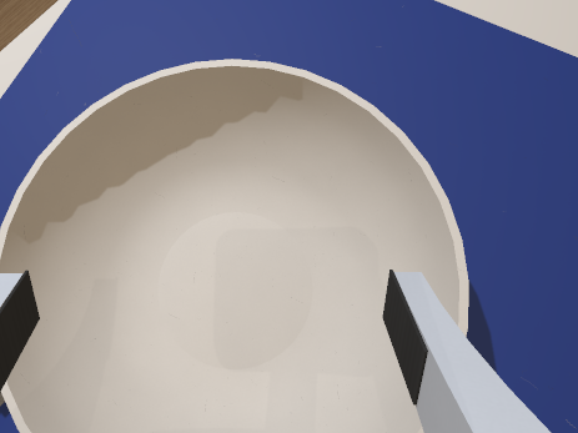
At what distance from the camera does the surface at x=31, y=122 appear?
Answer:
24.7 cm.
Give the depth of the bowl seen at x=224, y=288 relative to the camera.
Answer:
22.3 cm.
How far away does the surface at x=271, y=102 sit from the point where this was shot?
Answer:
20.9 cm.
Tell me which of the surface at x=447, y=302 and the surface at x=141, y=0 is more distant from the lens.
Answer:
The surface at x=141, y=0.
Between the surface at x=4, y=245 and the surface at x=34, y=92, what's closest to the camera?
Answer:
The surface at x=4, y=245.
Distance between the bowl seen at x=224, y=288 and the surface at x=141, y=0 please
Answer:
15.9 cm.
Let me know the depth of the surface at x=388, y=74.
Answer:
25.1 cm.
